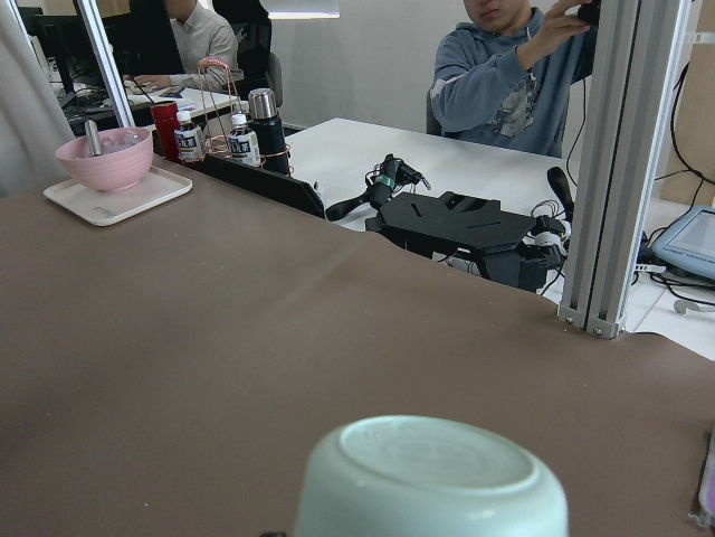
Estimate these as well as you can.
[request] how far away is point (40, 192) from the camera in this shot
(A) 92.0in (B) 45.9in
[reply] B
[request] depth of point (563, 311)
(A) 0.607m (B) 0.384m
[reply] A
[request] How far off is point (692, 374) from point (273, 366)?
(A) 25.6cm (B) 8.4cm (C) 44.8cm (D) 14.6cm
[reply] C
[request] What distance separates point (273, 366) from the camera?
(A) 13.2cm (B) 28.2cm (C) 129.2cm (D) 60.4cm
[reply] D
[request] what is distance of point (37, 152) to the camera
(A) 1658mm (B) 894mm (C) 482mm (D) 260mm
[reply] A
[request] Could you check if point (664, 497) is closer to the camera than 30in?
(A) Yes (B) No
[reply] A
